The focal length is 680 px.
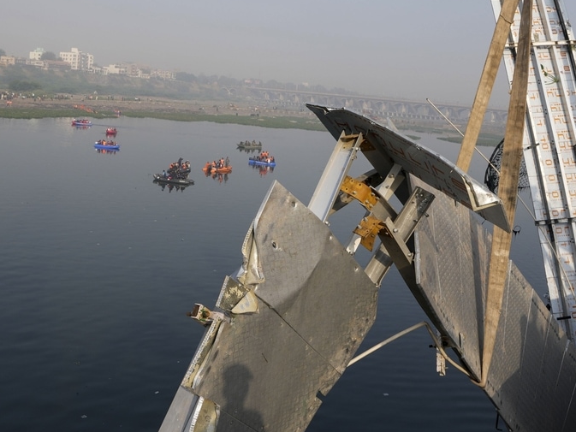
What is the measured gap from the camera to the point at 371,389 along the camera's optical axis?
54.8ft

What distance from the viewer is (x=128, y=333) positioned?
18.2 m

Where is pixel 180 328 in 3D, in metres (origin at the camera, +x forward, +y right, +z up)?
(18.83, -3.01, -3.09)

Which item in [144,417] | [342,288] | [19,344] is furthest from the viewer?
[19,344]

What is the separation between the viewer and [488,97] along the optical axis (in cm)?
504

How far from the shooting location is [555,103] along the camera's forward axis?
11868 mm

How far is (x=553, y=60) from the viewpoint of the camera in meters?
11.8

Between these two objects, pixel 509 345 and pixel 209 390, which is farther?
pixel 509 345

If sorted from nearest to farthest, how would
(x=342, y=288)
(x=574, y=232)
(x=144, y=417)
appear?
(x=342, y=288)
(x=574, y=232)
(x=144, y=417)

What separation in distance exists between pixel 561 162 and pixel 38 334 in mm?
12931

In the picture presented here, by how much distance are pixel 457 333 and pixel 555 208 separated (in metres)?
6.60

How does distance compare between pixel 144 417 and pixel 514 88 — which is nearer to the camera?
pixel 514 88

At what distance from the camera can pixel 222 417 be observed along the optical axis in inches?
155

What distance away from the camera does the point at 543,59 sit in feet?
38.8

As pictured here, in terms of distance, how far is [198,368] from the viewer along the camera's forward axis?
3815 mm

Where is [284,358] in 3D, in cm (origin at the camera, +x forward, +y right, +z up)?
(430, -3, -88)

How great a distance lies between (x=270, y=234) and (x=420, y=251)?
176 cm

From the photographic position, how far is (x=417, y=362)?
1879 centimetres

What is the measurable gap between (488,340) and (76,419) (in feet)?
32.6

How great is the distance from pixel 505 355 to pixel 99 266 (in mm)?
19435

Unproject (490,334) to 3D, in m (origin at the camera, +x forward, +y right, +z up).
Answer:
(5.99, 1.69, -0.99)

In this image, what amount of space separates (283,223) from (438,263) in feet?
6.77

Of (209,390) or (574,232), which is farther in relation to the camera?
(574,232)
